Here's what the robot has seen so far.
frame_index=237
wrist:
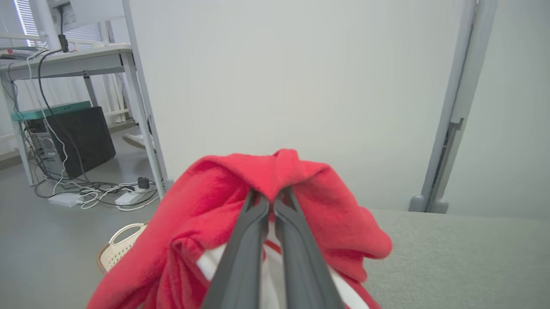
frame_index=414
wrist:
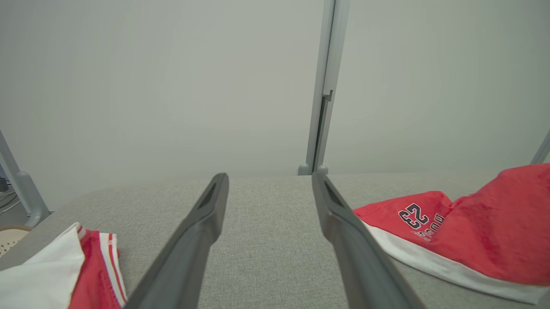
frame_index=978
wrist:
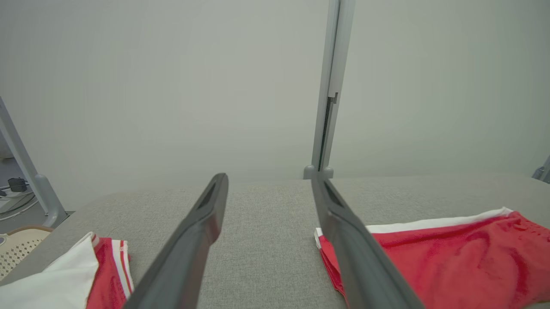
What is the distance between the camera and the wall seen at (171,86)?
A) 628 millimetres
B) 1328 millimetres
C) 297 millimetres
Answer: A
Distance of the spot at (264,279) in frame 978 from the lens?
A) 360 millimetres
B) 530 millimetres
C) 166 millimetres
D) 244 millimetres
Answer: D
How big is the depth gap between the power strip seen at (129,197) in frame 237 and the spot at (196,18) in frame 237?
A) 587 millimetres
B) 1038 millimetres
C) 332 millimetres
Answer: A
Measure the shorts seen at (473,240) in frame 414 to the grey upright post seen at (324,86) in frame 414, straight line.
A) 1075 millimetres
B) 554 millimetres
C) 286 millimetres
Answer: B
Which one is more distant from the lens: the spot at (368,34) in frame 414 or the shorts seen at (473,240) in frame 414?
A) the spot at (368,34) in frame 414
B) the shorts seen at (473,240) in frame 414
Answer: A
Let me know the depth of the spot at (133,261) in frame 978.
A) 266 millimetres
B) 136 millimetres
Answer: A
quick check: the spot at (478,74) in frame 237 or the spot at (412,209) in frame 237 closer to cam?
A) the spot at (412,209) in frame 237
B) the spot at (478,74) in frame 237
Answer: B
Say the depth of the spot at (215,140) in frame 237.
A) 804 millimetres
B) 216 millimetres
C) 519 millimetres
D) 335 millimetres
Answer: A
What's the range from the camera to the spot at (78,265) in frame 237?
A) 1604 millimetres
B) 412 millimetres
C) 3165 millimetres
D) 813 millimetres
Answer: D
